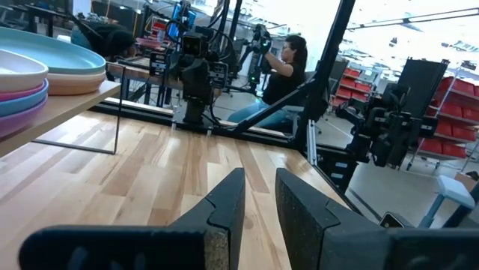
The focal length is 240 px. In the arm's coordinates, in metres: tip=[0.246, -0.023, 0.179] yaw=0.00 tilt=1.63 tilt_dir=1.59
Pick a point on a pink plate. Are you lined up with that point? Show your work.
Pink plate: pixel (25, 93)
Going straight down, the gripper lands: below the picture
Offset right in the picture ≈ -0.166 m
Offset up in the picture ≈ 0.070 m
Picture right, in the arm's axes = (cos(yaw), sin(yaw)) = (cos(0.00), sin(0.00)) = (1.000, 0.000)
Picture up, in the arm's axes = (-sin(yaw), cos(yaw)) = (0.000, 1.000)
Move = offset right · picture right + offset up · picture up = -0.166 · (1.000, 0.000) + 0.070 · (0.000, 1.000) = (-0.166, 0.070) m
Goal = tip + move = (0.246, -0.023) + (-0.166, 0.070) = (0.080, 0.047) m
Distance to move = √((-0.166)² + 0.070²) = 0.180 m
Lined up (within 0.02 m)? 0.180 ≥ 0.02, so no
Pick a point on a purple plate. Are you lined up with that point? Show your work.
Purple plate: pixel (13, 122)
Going straight down, the gripper lands: below the picture
Offset right in the picture ≈ -0.166 m
Offset up in the picture ≈ 0.061 m
Picture right, in the arm's axes = (cos(yaw), sin(yaw)) = (cos(0.00), sin(0.00)) = (1.000, 0.000)
Picture up, in the arm's axes = (-sin(yaw), cos(yaw)) = (0.000, 1.000)
Move = offset right · picture right + offset up · picture up = -0.166 · (1.000, 0.000) + 0.061 · (0.000, 1.000) = (-0.166, 0.061) m
Goal = tip + move = (0.246, -0.023) + (-0.166, 0.061) = (0.080, 0.038) m
Distance to move = √((-0.166)² + 0.061²) = 0.177 m
Lined up (within 0.02 m)? 0.177 ≥ 0.02, so no
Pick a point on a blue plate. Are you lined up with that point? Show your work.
Blue plate: pixel (67, 58)
Going straight down, the gripper lands: below the picture
Offset right in the picture ≈ -0.305 m
Offset up in the picture ≈ 0.313 m
Picture right, in the arm's axes = (cos(yaw), sin(yaw)) = (cos(0.00), sin(0.00)) = (1.000, 0.000)
Picture up, in the arm's axes = (-sin(yaw), cos(yaw)) = (0.000, 1.000)
Move = offset right · picture right + offset up · picture up = -0.305 · (1.000, 0.000) + 0.313 · (0.000, 1.000) = (-0.305, 0.313) m
Goal = tip + move = (0.246, -0.023) + (-0.305, 0.313) = (-0.059, 0.290) m
Distance to move = √((-0.305)² + 0.313²) = 0.437 m
Lined up (within 0.02 m)? 0.437 ≥ 0.02, so no
